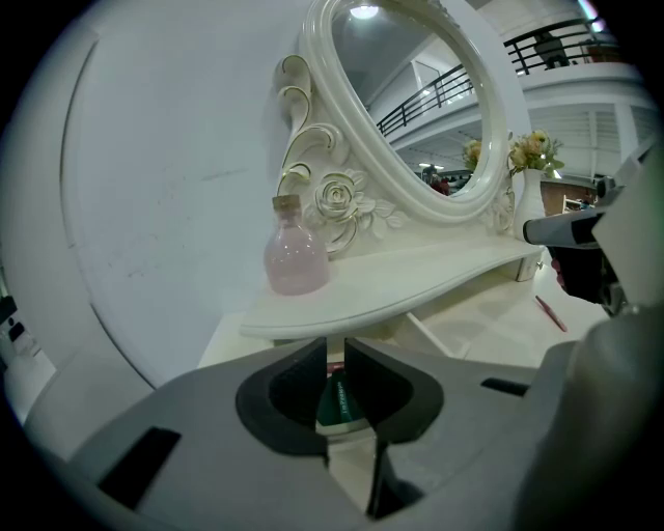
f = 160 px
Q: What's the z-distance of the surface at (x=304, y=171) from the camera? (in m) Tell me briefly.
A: The surface at (x=304, y=171) appears at a camera distance of 0.195 m.
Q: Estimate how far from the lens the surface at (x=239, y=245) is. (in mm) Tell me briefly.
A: Along the camera's viewing axis, the surface at (x=239, y=245) is 242 mm out.
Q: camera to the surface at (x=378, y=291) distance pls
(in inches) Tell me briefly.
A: The surface at (x=378, y=291) lies at roughly 6.3 in from the camera.
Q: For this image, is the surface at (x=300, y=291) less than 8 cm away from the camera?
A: no
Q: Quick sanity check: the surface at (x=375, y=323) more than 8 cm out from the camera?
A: yes
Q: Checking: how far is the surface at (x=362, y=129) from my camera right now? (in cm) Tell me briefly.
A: The distance between the lens and the surface at (x=362, y=129) is 17.8 cm.
